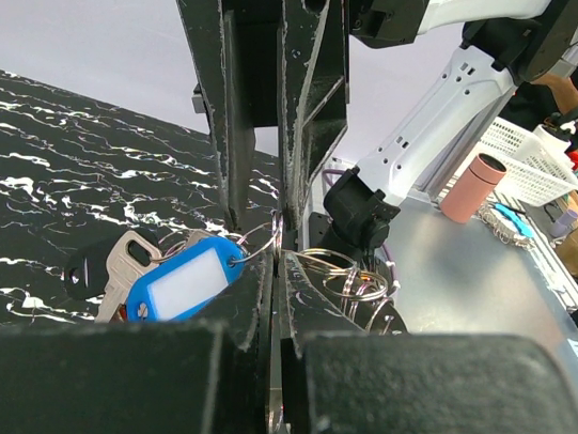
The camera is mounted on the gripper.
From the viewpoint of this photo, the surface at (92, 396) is 3.3 centimetres away.
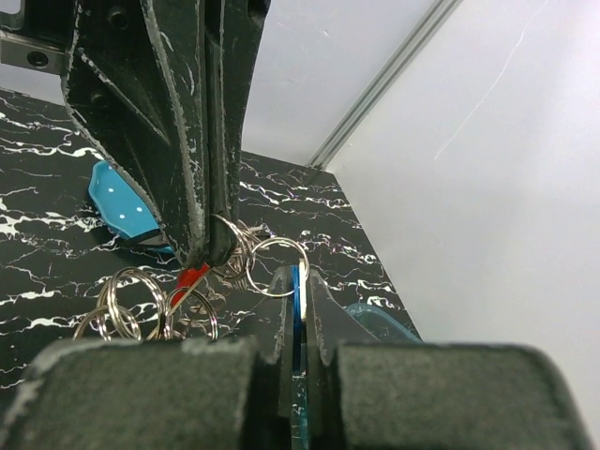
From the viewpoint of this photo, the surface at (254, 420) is 4.1 centimetres away.
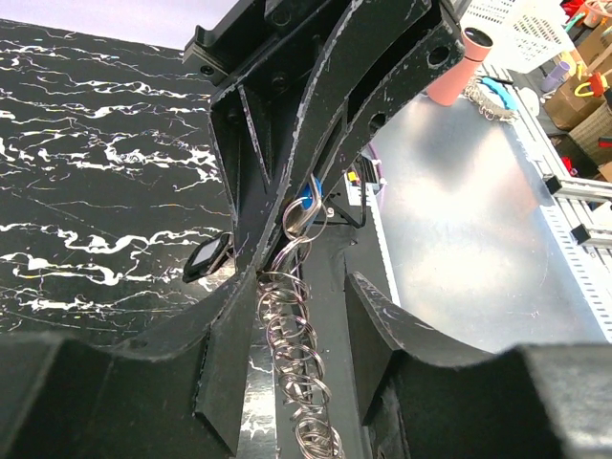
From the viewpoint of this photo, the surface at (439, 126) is 72.6 centimetres away.
